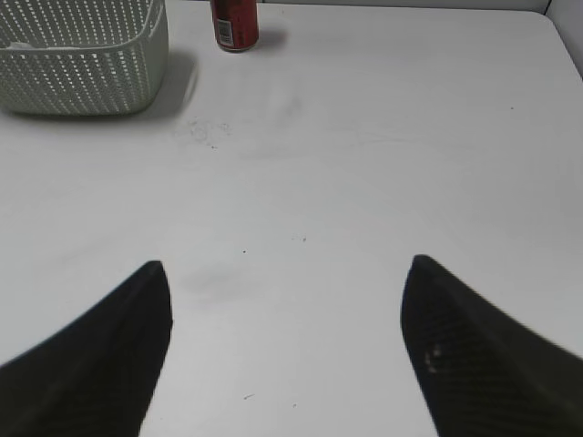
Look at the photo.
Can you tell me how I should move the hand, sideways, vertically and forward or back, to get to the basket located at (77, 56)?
Left 18.4 centimeters / up 2.4 centimeters / forward 33.0 centimeters
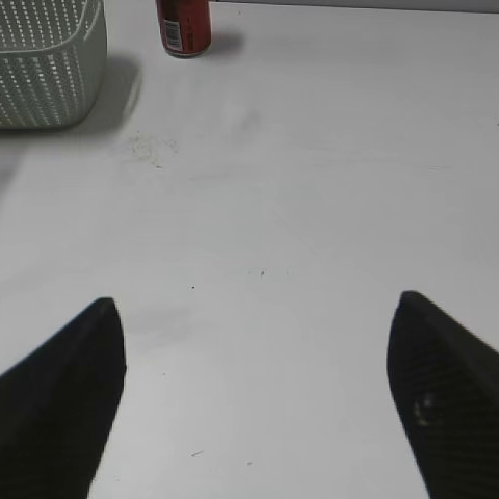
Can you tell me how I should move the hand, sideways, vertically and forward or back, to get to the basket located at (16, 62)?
Left 18.4 centimeters / up 2.6 centimeters / forward 32.6 centimeters
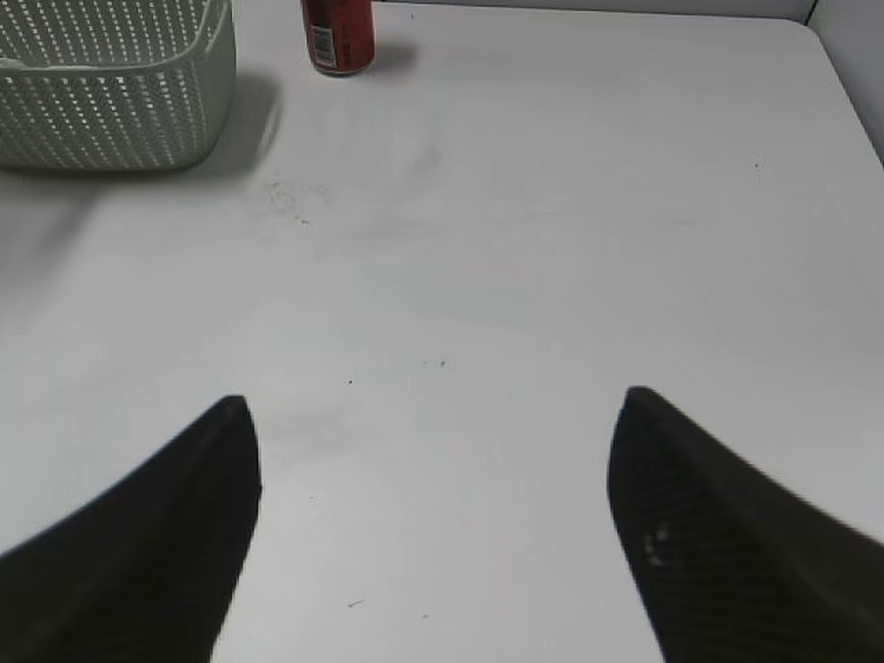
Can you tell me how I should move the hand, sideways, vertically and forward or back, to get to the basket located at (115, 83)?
Left 18.4 centimeters / up 2.6 centimeters / forward 32.6 centimeters
